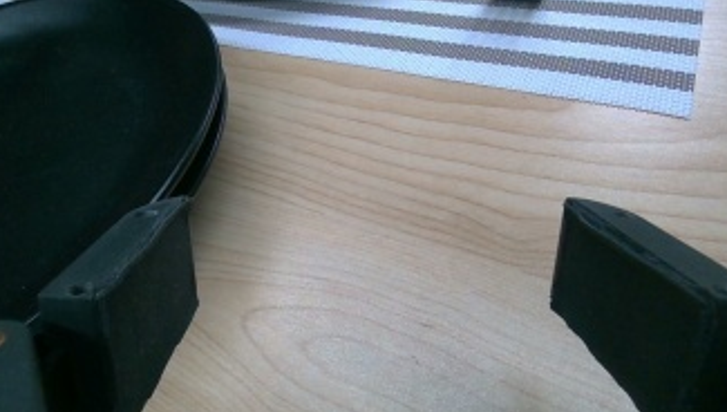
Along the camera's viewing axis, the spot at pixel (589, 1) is 9.0 inches out.
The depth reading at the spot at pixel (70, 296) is 2.3 inches.
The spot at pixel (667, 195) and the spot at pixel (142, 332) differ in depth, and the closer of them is the spot at pixel (142, 332).
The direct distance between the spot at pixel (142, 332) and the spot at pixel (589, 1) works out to 9.4 inches.
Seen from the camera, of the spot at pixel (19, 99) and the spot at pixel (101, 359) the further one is the spot at pixel (19, 99).
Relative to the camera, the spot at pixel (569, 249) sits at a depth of 3.6 inches.
